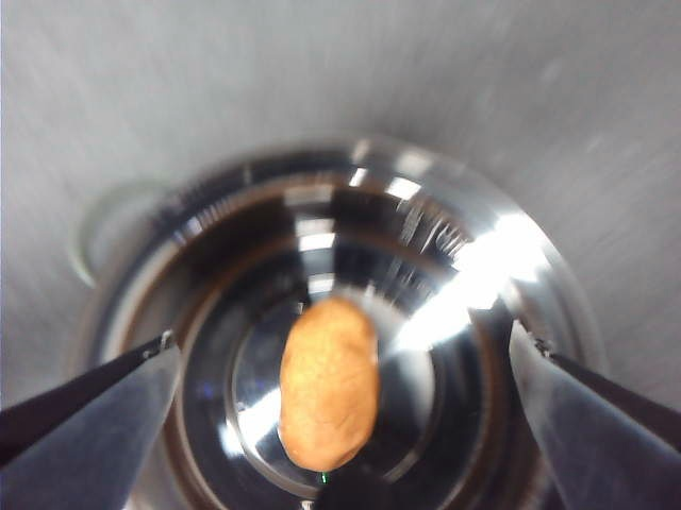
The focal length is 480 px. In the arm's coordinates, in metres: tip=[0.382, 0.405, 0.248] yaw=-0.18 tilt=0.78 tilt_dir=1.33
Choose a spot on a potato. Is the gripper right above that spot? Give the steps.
Potato: pixel (329, 397)
Spot straight below the gripper: (331, 394)
Error right in the image ≈ -0.002 m
Error up in the image ≈ -0.002 m
Image right, in the arm's axes = (cos(yaw), sin(yaw)) = (cos(-0.18), sin(-0.18)) = (0.984, -0.179)
Image up, in the arm's axes = (-sin(yaw), cos(yaw)) = (0.179, 0.984)
Move = error right × image right + error up × image up = -0.002 × (0.984, -0.179) + (-0.002) × (0.179, 0.984) = (-0.002, -0.002) m
Target = tip + move = (0.382, 0.405) + (-0.002, -0.002) = (0.380, 0.403) m
Distance to move = √((-0.002)² + (-0.002)²) = 0.003 m
Lined up (within 0.02 m)? 0.003 < 0.02, so yes
